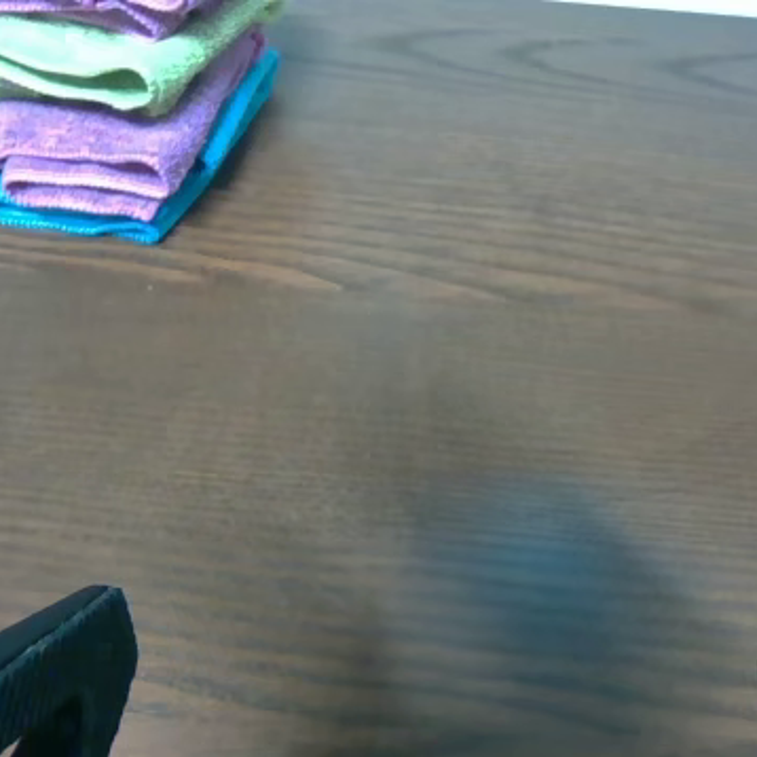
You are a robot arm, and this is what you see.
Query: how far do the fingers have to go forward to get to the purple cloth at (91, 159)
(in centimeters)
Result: 24.1 centimeters
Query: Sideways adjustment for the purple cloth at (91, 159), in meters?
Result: 0.155 meters to the left
